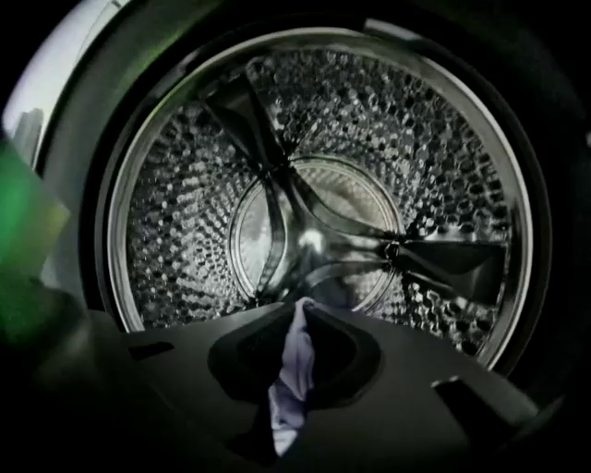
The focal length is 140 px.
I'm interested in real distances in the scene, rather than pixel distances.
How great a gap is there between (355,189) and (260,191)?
27.2 cm

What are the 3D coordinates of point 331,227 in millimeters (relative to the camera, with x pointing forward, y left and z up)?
(371, -87, 18)

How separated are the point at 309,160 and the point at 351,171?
0.399 ft

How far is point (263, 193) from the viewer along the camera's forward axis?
402 mm

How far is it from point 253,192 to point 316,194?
188mm

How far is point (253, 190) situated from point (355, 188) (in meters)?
0.298

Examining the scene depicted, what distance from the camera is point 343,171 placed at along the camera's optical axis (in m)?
0.361

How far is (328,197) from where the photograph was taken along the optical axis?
374 mm

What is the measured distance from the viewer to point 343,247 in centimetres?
36.1

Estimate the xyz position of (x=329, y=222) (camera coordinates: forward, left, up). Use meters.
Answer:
(0.373, -0.082, 0.034)

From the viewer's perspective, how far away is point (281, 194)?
0.398 meters

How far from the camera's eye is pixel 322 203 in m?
0.377

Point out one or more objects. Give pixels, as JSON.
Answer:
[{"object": "pale lilac cloth", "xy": [293, 370]}, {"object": "shiny dimpled drum", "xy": [185, 184]}]

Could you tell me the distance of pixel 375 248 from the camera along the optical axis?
0.347m

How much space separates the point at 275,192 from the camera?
1.310ft
